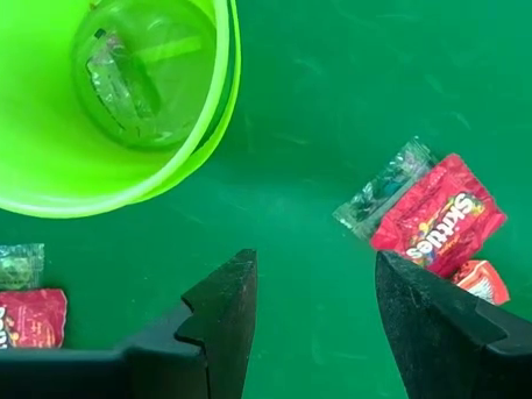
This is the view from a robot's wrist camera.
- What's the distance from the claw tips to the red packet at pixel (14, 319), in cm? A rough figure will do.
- 28 centimetres
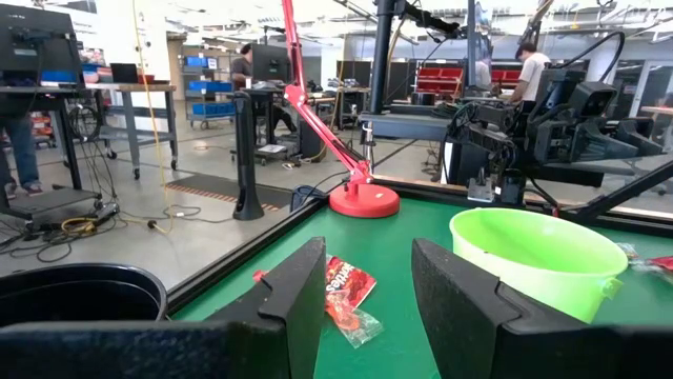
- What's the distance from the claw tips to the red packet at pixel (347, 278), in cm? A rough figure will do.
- 31 centimetres
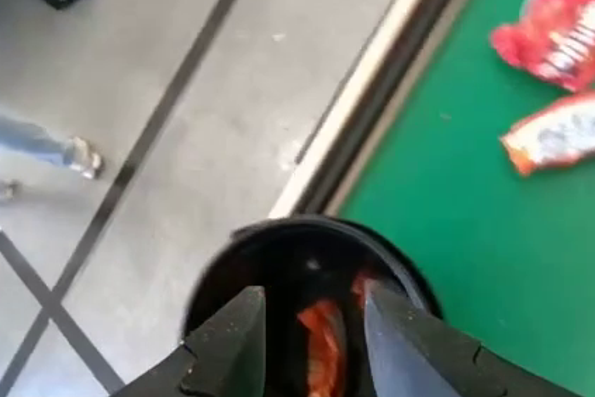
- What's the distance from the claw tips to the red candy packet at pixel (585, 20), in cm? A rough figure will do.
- 31 centimetres
